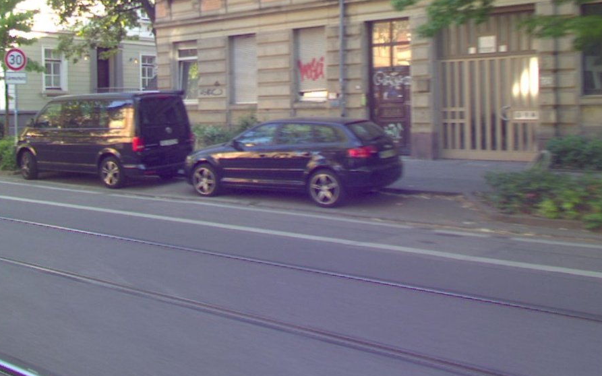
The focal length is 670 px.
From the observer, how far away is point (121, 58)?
32.4 m

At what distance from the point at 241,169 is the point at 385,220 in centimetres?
295

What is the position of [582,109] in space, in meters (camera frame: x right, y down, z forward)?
(5.99, -1.69, 15.37)

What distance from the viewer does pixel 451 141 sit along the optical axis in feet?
56.6

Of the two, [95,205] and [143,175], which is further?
[143,175]

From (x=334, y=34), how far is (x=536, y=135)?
5.64 m

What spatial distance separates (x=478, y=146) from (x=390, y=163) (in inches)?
238

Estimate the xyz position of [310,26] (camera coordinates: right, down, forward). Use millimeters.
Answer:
(253, -4381, 18648)

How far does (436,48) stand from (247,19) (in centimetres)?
583

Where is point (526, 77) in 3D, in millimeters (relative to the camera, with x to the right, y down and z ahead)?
(5117, -2492, 16084)

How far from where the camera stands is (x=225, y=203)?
39.5 ft

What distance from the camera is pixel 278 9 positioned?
18955 mm

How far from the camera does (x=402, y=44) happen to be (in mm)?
17568

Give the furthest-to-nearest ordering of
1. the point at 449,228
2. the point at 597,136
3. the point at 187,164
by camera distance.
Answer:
1. the point at 597,136
2. the point at 187,164
3. the point at 449,228

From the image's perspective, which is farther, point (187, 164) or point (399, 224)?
point (187, 164)

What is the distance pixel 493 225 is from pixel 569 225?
929 mm

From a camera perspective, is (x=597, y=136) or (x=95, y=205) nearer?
(x=95, y=205)

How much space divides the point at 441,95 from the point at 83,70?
63.2 feet

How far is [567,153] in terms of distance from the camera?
14652 mm

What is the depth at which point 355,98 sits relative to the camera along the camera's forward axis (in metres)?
18.1

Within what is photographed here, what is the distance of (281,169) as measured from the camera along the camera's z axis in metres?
11.5

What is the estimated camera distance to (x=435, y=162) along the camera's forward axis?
662 inches

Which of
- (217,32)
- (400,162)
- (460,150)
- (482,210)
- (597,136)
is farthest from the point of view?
(217,32)
